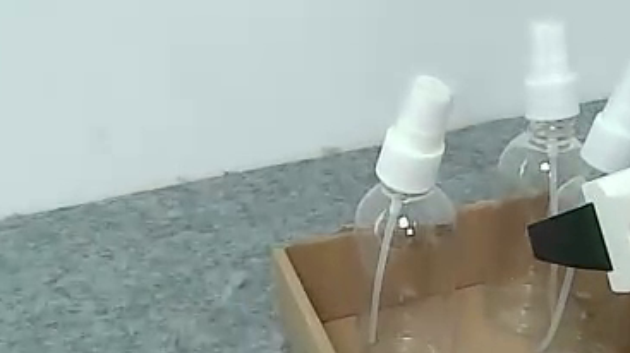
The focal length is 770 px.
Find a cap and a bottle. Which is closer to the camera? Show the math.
Cap: pixel (553, 83), depth ≈ 38.0 cm
Bottle: pixel (404, 216), depth ≈ 34.1 cm
Compare the depths: 34.1 < 38.0
Closer to the camera: bottle
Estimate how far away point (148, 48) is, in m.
0.528
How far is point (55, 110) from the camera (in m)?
0.530
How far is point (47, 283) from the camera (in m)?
0.480
